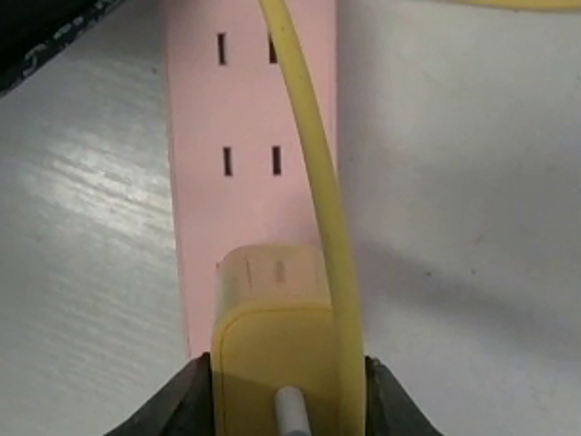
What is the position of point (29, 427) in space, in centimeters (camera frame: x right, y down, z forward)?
(-8.9, 7.2, 25.4)

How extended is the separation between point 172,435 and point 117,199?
0.14 m

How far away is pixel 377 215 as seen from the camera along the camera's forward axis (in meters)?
0.23

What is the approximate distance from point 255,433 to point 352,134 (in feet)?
0.43

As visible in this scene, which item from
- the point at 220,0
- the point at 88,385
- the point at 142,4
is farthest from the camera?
the point at 88,385

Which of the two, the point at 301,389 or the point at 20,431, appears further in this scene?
the point at 20,431

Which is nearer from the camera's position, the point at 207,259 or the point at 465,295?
the point at 207,259

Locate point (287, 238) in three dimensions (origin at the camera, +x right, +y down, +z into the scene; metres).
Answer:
(-0.001, 0.006, 0.201)

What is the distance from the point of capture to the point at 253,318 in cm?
13.2

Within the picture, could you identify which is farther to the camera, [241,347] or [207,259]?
[207,259]

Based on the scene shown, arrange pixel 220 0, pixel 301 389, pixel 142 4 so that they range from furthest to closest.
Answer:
pixel 142 4 > pixel 220 0 > pixel 301 389

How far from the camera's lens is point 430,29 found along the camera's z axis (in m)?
0.21

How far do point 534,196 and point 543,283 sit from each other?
0.091ft

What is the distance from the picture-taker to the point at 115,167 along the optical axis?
230 millimetres

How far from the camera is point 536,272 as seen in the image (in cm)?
22.5

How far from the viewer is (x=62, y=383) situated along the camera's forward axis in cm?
24.9

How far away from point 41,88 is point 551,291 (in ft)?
0.54

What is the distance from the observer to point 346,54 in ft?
0.71

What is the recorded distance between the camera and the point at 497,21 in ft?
0.69

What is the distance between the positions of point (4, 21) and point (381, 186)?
0.11m

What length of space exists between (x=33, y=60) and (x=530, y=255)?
5.83 inches

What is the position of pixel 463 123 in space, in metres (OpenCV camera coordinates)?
(0.050, -0.027, 0.217)

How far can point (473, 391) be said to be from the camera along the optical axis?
236 mm
